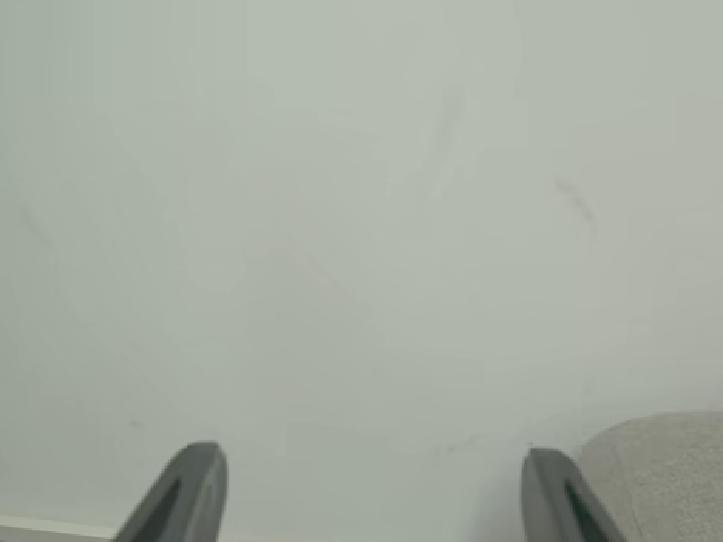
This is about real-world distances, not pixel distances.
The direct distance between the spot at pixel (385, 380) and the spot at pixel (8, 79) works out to 365 millimetres.
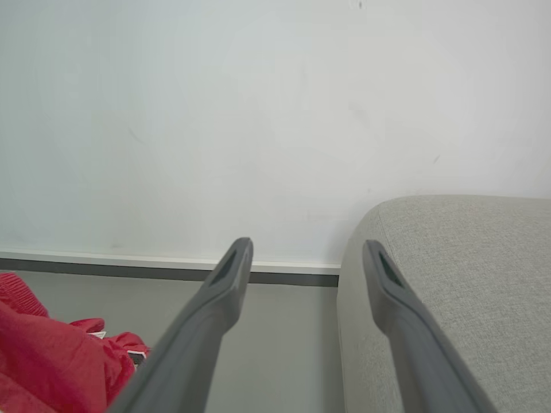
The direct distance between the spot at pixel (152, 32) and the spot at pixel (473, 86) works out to 548 millimetres.
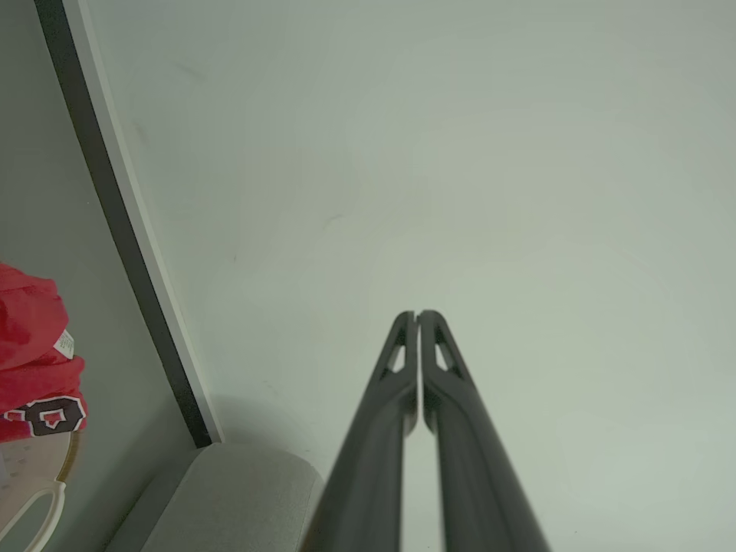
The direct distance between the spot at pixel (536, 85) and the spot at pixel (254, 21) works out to 381 millimetres.
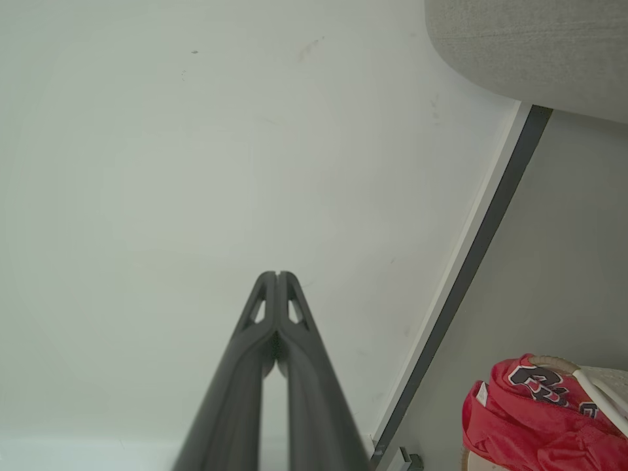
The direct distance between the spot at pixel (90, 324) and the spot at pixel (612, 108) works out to 877 millimetres.
